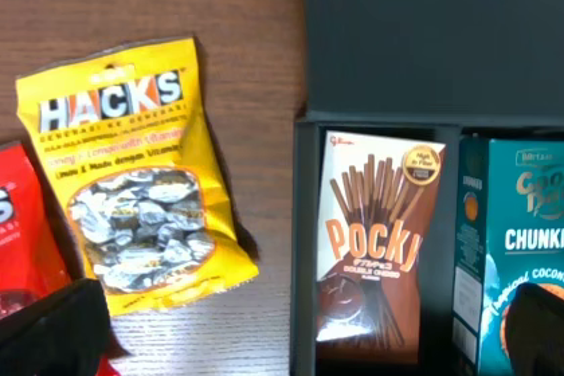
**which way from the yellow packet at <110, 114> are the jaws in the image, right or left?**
Right

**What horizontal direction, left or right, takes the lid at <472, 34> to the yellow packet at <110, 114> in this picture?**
Left

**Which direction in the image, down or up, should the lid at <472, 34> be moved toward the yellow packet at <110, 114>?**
Down

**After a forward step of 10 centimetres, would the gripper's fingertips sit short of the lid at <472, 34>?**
Yes

